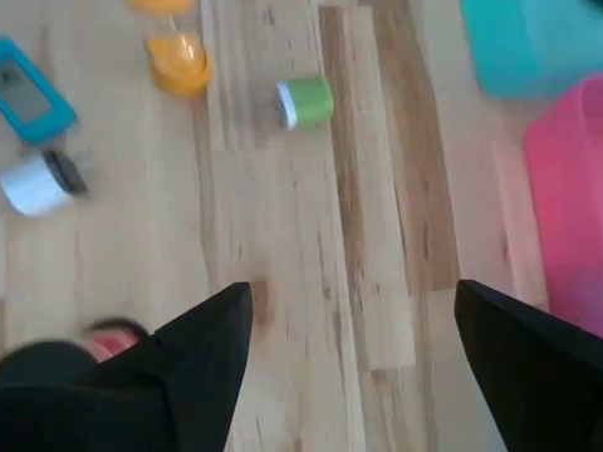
From the lens, the spot at pixel (513, 204) is about 31.6 cm away.
The spot at pixel (315, 111) appears at a camera distance of 28.0 cm.
The spot at pixel (591, 211) sits 25.5 cm from the camera.
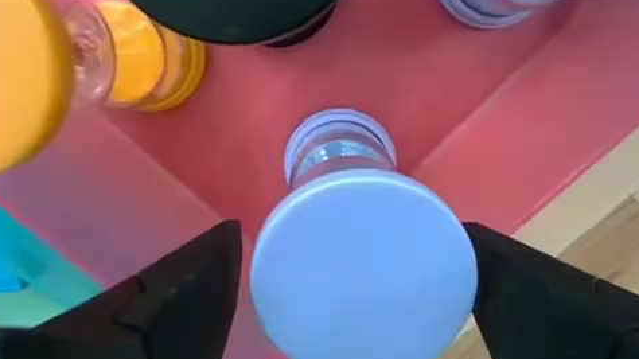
From the lens, the spot at pixel (377, 39) is about 16.8 cm away.
The spot at pixel (233, 257) appears at a camera distance of 9.7 cm.
The spot at pixel (476, 136) sits 17.1 cm from the camera.
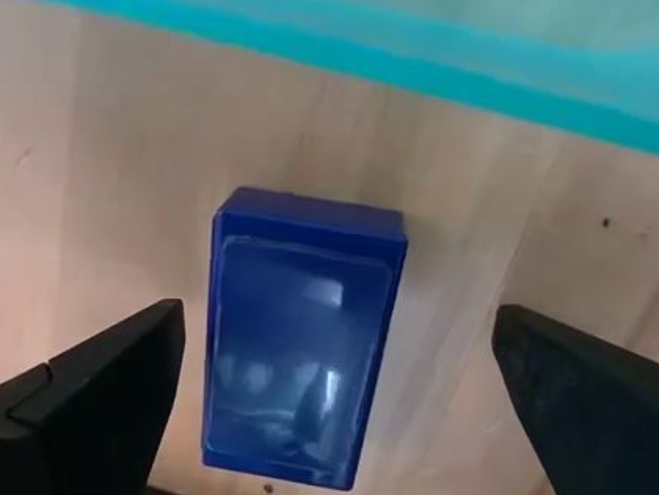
From the lens, the spot at pixel (575, 161) is about 10.0 cm away.
The spot at pixel (469, 366) appears at a camera distance of 11.9 cm.
The spot at pixel (311, 24) sits 9.4 cm from the camera.
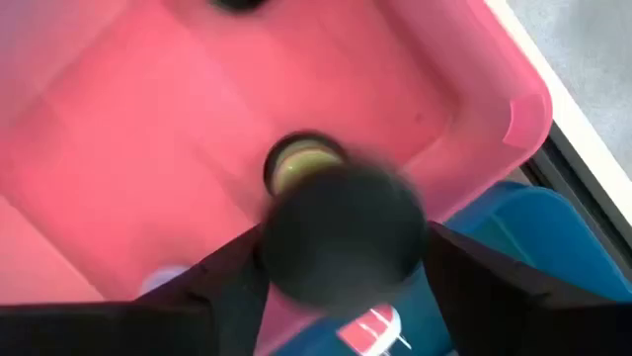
From the lens, the spot at pixel (278, 268) is about 8.5 cm away.
The spot at pixel (473, 70) appears at a camera distance of 13.9 cm.
The spot at pixel (170, 41) sits 17.5 cm from the camera.
